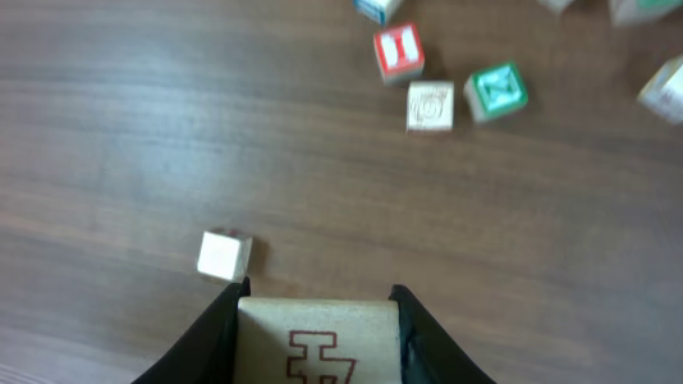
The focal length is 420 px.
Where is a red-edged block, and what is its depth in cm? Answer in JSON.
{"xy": [398, 50], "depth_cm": 29.7}
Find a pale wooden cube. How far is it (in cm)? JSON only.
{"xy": [225, 243], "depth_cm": 30.9}
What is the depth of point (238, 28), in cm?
35.4
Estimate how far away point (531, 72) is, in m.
0.309
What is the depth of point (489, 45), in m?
0.316
